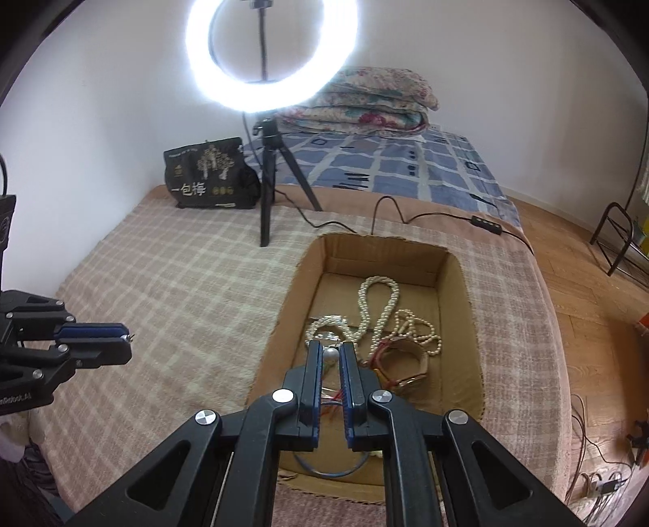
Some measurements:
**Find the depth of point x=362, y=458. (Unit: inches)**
around 6.7 inches

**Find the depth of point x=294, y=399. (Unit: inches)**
around 3.0 inches

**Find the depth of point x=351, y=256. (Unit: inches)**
around 12.2 inches

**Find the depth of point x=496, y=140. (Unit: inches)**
around 41.3 inches

